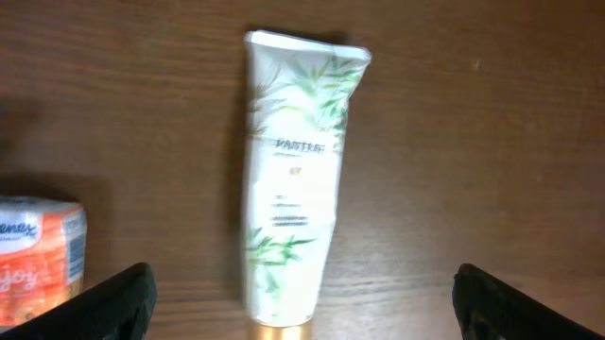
the surface at x=321, y=270 further than 550 mm from cam
A: Yes
B: No
Answer:
B
which is nearer, the surface at x=86, y=129 or the surface at x=578, y=46
A: the surface at x=578, y=46
B: the surface at x=86, y=129
Answer:
B
What's the camera depth reading for the surface at x=347, y=189?
A: 240 mm
B: 117 mm
C: 490 mm
D: 57 mm
Answer:
A
Work out how far the surface at x=86, y=129 is from the surface at x=578, y=46.
A: 566 mm
B: 388 mm
Answer:
B
Please tell me the depth of the surface at x=353, y=105 as seen from the camera.
A: 225 mm
B: 107 mm
C: 155 mm
Answer:
A
